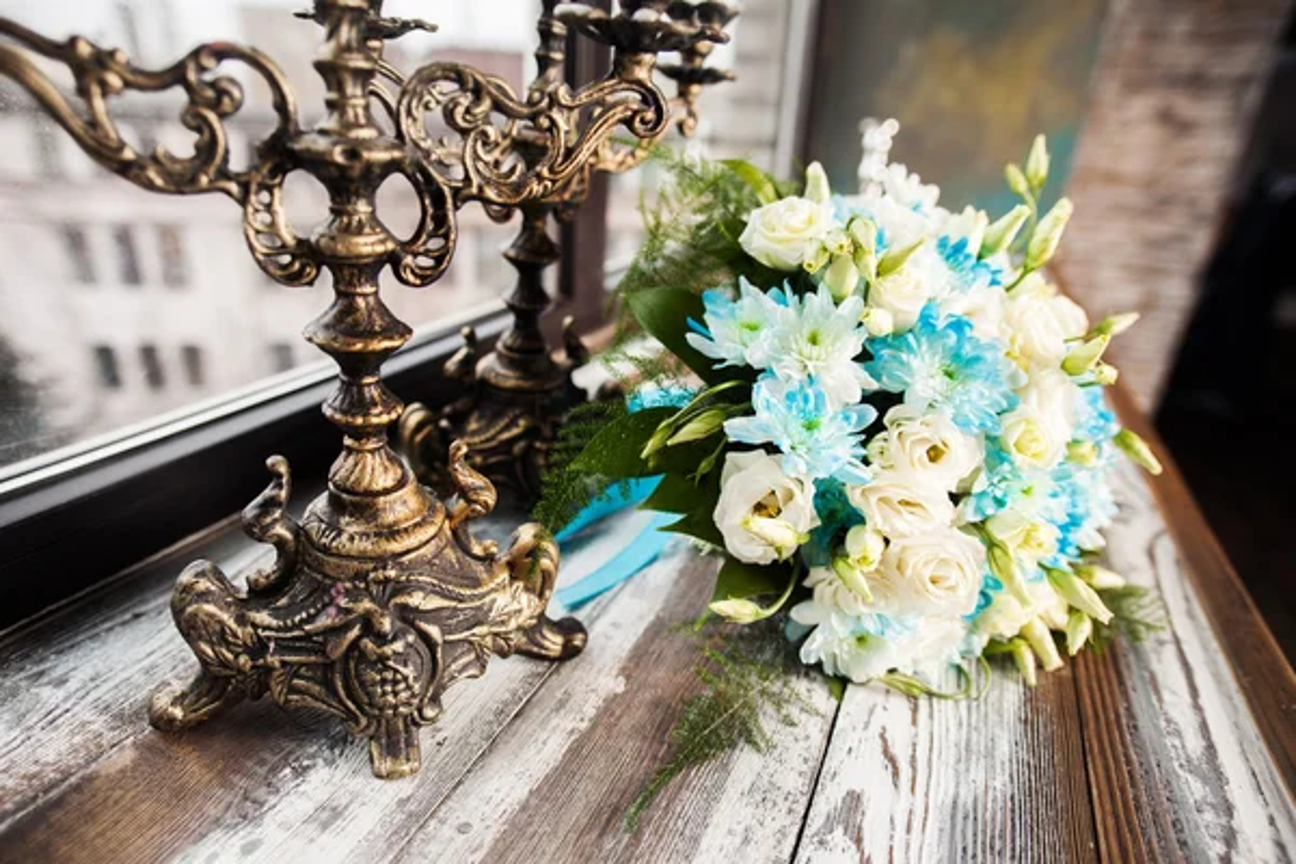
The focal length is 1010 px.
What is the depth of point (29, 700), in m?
0.412
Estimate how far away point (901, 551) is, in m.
0.429
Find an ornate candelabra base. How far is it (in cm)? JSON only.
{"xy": [366, 612], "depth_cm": 38.7}
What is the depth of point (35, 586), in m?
0.446
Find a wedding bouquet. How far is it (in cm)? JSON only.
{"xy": [871, 420], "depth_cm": 41.9}
